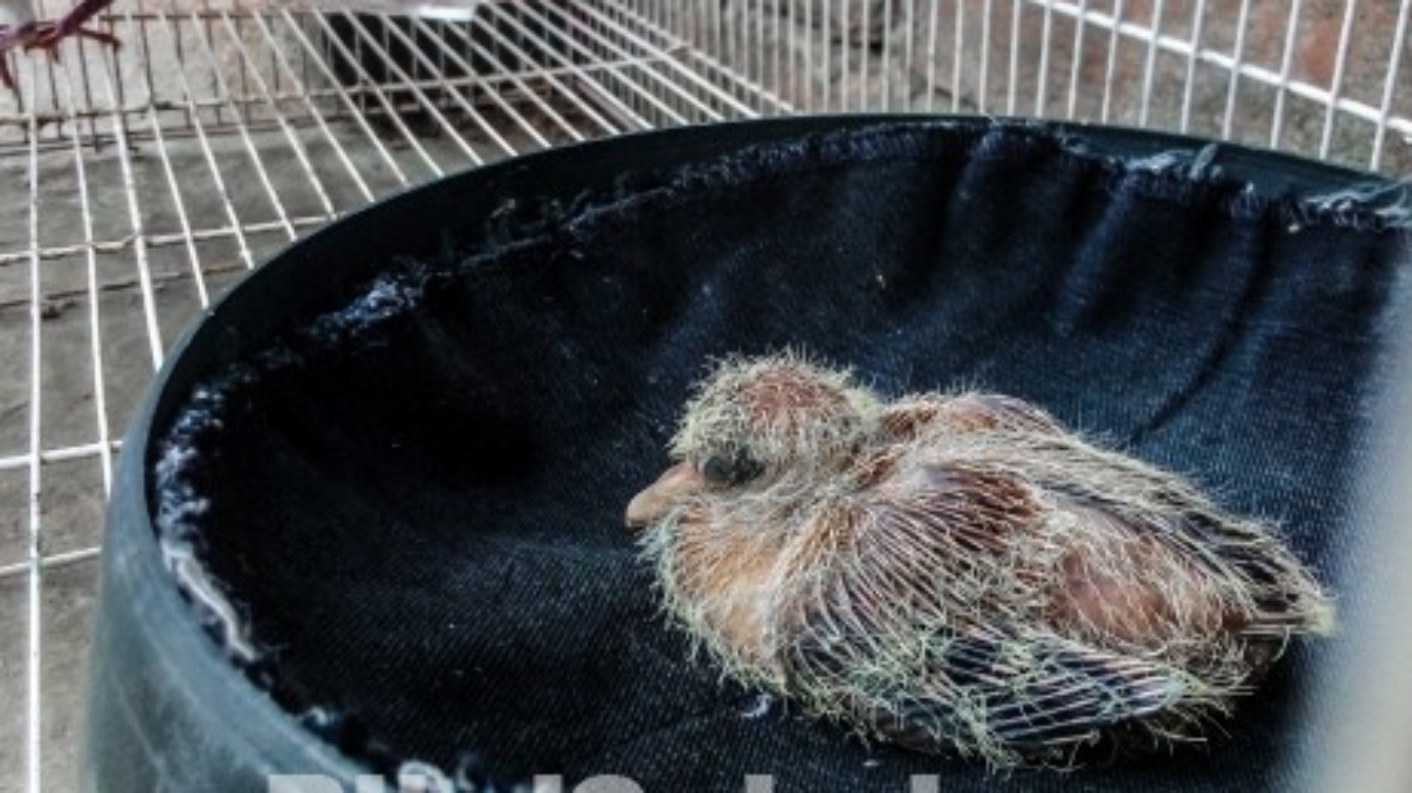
lens-to-baby bird distance	27.9 centimeters.
the round nest pot observed depth	32.9 centimeters.
camera range gap pixel (871, 90) over pixel (1254, 111)	10.6 centimeters.
pixel (525, 601) observed depth	29.6 centimeters.
range to pixel (1174, 567)	27.9 centimeters.
